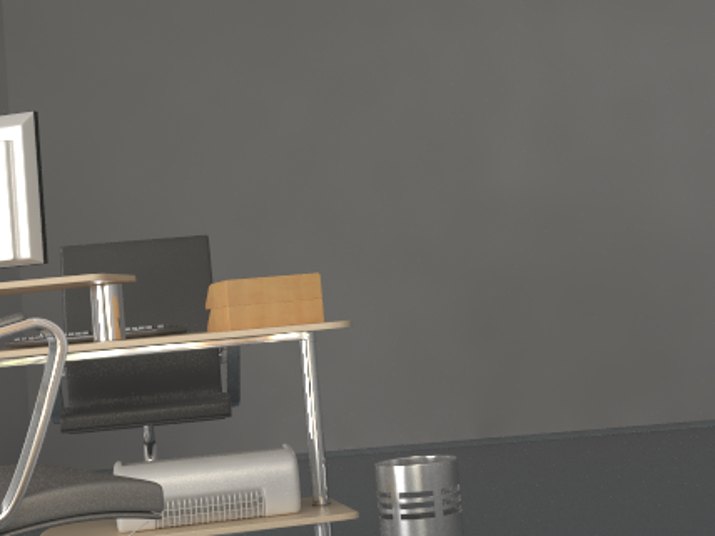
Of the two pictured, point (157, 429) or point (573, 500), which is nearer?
point (573, 500)

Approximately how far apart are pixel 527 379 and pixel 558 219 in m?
0.86

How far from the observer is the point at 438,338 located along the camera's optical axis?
790 centimetres

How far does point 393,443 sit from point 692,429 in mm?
1550

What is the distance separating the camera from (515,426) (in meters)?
7.85

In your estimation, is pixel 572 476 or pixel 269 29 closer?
pixel 572 476

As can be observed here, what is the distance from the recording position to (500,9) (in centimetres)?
790

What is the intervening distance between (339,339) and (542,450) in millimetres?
1291

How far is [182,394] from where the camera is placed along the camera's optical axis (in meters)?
4.77

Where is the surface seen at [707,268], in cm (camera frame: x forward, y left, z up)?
(777, -183, 0)

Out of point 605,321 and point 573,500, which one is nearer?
point 573,500

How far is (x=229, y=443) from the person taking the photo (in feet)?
26.2

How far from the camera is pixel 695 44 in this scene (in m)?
7.79

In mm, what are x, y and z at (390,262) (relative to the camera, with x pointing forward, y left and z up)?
(7932, -174, 29)

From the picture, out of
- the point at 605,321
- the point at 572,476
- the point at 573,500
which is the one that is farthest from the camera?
the point at 605,321

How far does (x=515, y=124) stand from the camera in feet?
25.9

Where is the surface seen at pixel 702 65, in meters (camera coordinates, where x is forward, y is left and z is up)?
(7.79, -1.83, 1.07)

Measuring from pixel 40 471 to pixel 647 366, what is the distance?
5835 mm

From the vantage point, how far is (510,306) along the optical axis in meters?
7.87

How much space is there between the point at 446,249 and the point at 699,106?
154cm

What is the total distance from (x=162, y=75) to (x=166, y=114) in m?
0.21

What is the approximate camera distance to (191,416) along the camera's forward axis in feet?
14.0

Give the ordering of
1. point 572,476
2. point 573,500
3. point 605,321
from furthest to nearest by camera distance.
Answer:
1. point 605,321
2. point 572,476
3. point 573,500
